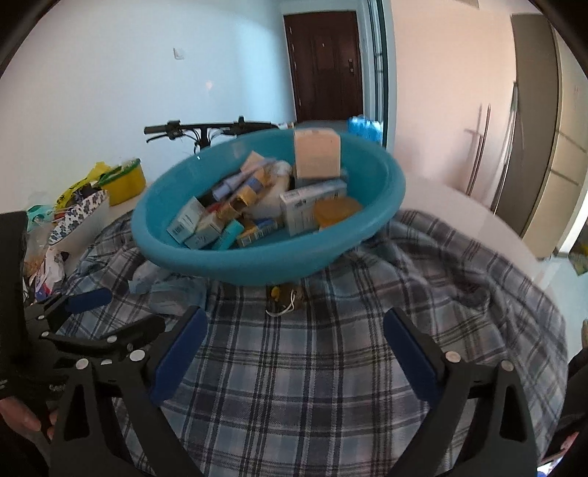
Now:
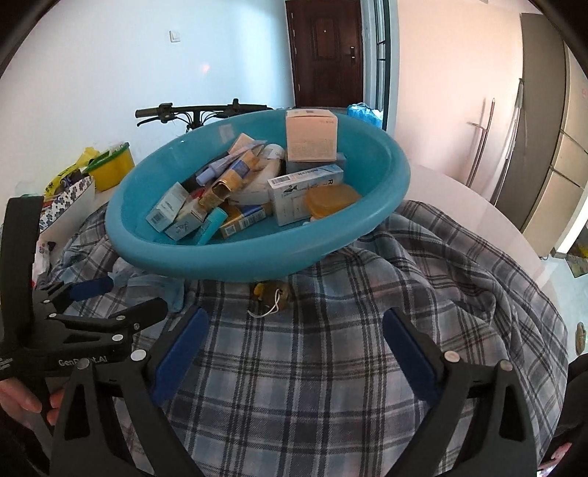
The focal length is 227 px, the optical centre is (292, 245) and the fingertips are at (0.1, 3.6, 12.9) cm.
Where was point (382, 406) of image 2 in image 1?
[389, 389]
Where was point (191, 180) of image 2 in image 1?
[207, 195]
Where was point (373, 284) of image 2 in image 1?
[376, 283]
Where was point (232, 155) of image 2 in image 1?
[245, 172]
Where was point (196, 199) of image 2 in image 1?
[213, 213]
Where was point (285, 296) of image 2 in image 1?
[299, 297]
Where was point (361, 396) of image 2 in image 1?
[370, 380]
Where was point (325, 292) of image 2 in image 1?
[334, 292]
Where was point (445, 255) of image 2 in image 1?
[442, 257]
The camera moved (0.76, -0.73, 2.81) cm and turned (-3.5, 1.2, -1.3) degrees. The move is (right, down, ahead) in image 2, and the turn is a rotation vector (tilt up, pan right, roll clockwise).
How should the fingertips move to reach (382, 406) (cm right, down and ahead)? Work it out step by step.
Match in image 1: (389, 389)
Lens distortion: too large to triangulate
Depth ≈ 12.1 cm
Right of the camera ≈ 6.3 cm
Down from the camera ≈ 11.5 cm
From the fingertips = (right, down, depth) - fingertips = (6.3, 11.5, 12.1) - (0.1, 3.6, 12.9) = (6.2, 7.9, -0.8) cm
Is that point where the fingertips would close? no
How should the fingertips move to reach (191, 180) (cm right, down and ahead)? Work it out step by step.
Match in image 1: (207, 195)
Lens distortion: too large to triangulate
Depth ≈ 28.2 cm
Right of the camera ≈ -14.0 cm
Down from the camera ≈ -9.0 cm
From the fingertips = (right, down, depth) - fingertips = (-14.0, -9.0, 28.2) - (0.1, 3.6, 12.9) = (-14.1, -12.6, 15.3) cm
Is that point where the fingertips would close? no
